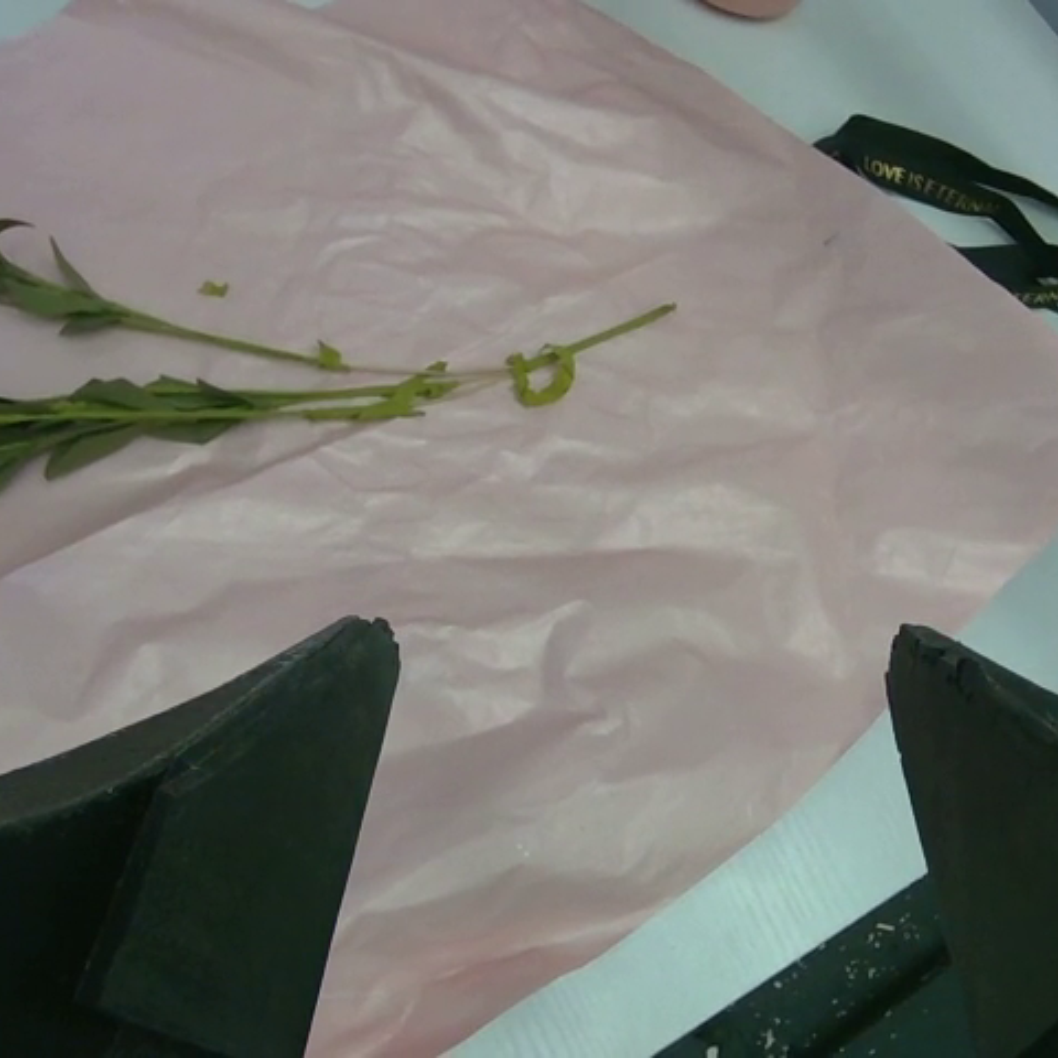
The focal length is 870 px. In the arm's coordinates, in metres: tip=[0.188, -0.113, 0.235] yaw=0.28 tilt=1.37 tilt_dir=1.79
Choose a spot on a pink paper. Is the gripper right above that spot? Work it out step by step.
Pink paper: at (646, 583)
Spot straight below the gripper: (483, 831)
Gap right in the picture ≈ 0.067 m
Gap up in the picture ≈ 0.115 m
Picture right, in the arm's axes = (cos(yaw), sin(yaw)) = (cos(0.28), sin(0.28)) = (0.961, 0.276)
Picture up, in the arm's axes = (-sin(yaw), cos(yaw)) = (-0.276, 0.961)
Move = gap right × picture right + gap up × picture up = 0.067 × (0.961, 0.276) + 0.115 × (-0.276, 0.961) = (0.033, 0.129) m
Target = tip + move = (0.188, -0.113) + (0.033, 0.129) = (0.221, 0.016) m
Distance to move = √(0.033² + 0.129²) = 0.133 m
Lined up (within 0.02 m)? 0.133 ≥ 0.02, so no
